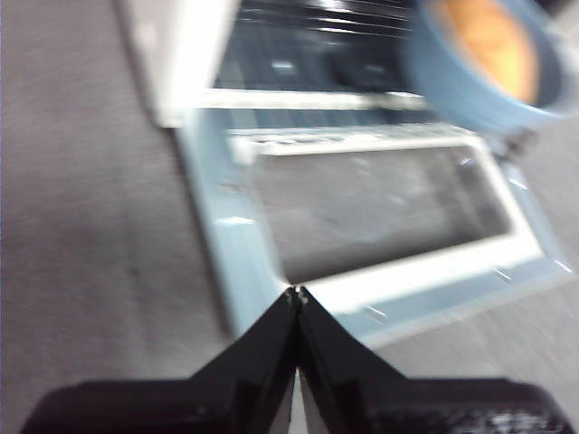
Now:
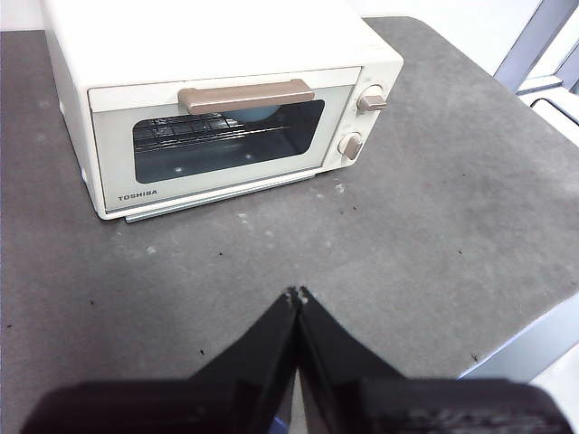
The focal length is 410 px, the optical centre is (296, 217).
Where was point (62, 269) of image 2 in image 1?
[88, 203]
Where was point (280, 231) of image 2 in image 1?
[411, 205]
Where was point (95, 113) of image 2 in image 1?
out of view
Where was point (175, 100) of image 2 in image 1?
out of view
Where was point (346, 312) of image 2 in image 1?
[495, 351]
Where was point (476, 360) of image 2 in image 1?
out of view
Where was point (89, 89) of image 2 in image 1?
out of view
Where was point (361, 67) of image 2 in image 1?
out of view
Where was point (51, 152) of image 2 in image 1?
out of view
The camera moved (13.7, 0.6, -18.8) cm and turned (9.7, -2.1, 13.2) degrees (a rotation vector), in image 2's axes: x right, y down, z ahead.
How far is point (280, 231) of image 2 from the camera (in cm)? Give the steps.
Match in image 1: (411, 205)
Lens distortion: small
With the camera's turn undone = (411, 205) rotated by (-9.7, 2.1, -13.2) degrees = (430, 246)
Shift in x = 430 - 280 = 150 px
Pixels from centre = 430 - 296 = 134 px
Depth = (focal length · move right - pixels from centre · move ahead) / shift = (410 · 13.7 - 134 · (-18.8)) / 150 = (5617 - (-2519.2)) / 150 = 8136.2 / 150 = 54.2 cm
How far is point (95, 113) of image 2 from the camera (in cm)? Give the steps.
Match in image 1: out of view, so can't triangulate
Estimated depth ≈ 35.4 cm
